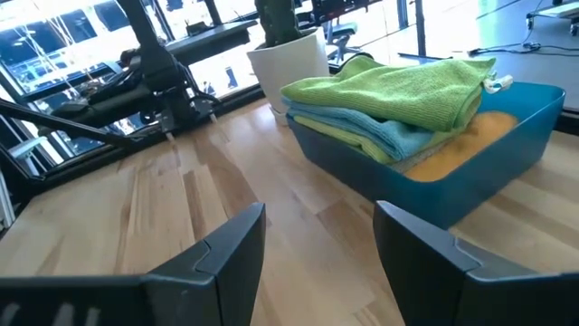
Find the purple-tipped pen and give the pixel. Not visible.
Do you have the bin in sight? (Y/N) Y.
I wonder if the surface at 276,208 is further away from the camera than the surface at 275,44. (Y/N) N.
